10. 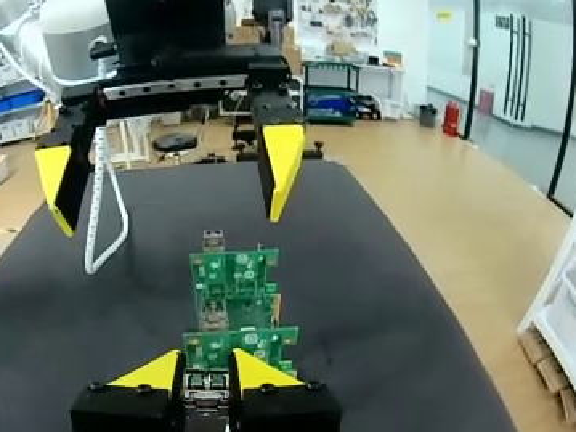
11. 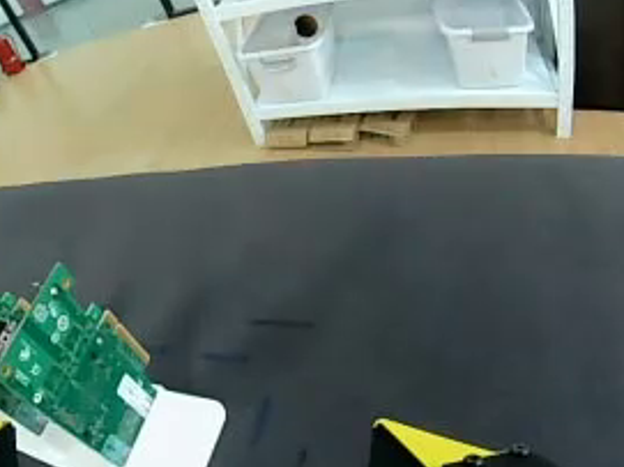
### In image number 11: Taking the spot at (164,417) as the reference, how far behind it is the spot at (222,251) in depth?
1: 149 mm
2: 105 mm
2

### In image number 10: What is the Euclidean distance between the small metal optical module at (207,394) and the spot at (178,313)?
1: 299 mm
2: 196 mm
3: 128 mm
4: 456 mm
1

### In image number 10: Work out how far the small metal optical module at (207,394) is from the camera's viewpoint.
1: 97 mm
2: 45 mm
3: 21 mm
1

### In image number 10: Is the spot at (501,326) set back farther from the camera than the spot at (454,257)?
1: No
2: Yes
1

